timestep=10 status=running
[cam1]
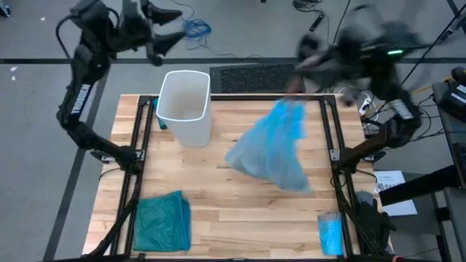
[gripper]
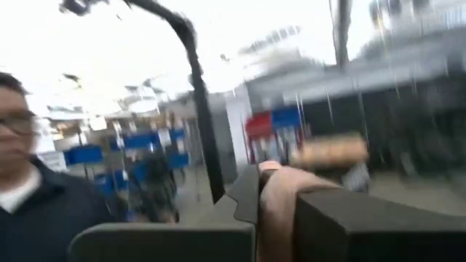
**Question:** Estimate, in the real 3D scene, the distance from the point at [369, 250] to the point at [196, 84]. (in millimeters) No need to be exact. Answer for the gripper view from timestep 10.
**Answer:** Estimated: 674 mm.

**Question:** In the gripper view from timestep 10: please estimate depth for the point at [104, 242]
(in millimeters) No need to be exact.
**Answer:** Looks like 36 mm.

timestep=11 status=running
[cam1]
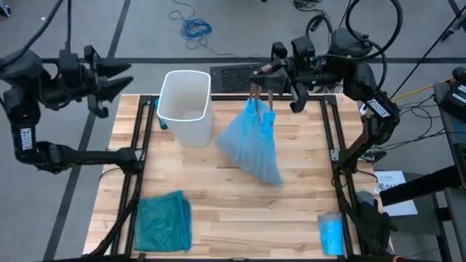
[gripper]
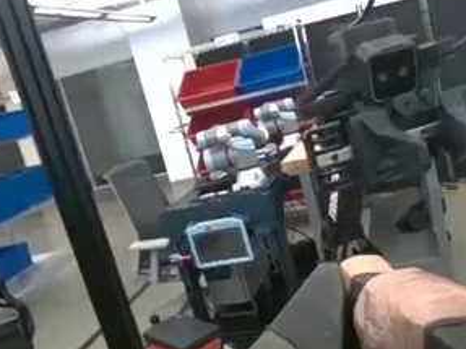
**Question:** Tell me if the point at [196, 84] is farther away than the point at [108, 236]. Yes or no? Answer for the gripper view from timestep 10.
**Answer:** yes

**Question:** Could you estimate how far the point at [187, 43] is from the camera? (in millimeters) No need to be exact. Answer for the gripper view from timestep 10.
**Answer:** Approximately 679 mm.

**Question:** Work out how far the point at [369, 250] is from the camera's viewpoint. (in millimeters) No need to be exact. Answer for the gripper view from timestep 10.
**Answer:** Estimated at 36 mm.

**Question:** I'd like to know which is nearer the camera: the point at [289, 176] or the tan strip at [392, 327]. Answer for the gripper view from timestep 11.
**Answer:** The tan strip at [392, 327], I think.

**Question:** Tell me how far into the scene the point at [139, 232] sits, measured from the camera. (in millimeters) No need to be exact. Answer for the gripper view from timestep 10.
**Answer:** The point at [139, 232] sits about 35 mm away.

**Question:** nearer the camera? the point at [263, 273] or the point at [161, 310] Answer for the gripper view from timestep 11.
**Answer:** Going with the point at [263, 273].

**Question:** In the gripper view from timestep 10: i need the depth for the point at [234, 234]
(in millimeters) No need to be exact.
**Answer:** About 35 mm from the camera.

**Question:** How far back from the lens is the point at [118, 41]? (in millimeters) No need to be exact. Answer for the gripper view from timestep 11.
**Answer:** 5524 mm.

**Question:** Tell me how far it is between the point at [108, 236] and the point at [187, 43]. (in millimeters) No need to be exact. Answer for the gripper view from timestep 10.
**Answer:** Approximately 710 mm.

